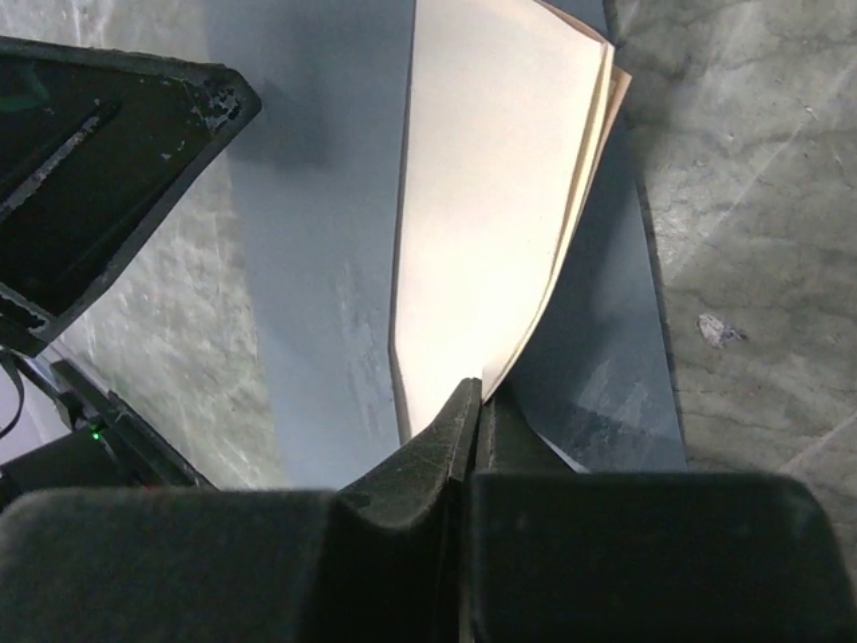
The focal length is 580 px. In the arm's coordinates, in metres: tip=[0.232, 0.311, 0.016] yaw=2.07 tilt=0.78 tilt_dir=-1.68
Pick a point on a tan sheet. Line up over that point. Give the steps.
Tan sheet: at (494, 201)
Spot straight below the gripper: (501, 382)
Gap right in the image ≈ 0.002 m
Gap up in the image ≈ 0.049 m
Image right, in the arm's axes = (cos(yaw), sin(yaw)) = (cos(2.07), sin(2.07)) = (-0.479, 0.878)
Image up, in the arm's axes = (-sin(yaw), cos(yaw)) = (-0.878, -0.479)
Move = gap right × image right + gap up × image up = 0.002 × (-0.479, 0.878) + 0.049 × (-0.878, -0.479) = (-0.044, -0.022) m
Goal = tip + move = (0.232, 0.311) + (-0.044, -0.022) = (0.188, 0.289) m
Distance to move = √((-0.044)² + (-0.022)²) = 0.049 m
Lined up already (within 0.02 m)? 0.049 ≥ 0.02, so no
